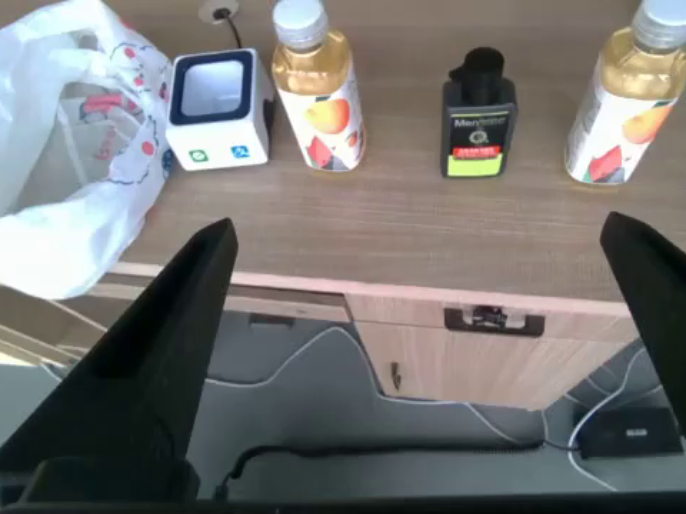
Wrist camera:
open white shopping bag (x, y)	[39, 172]
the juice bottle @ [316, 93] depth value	38.5 cm.
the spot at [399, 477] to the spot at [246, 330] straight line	50.5 cm.
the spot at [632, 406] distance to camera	100.4 cm.
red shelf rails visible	No.
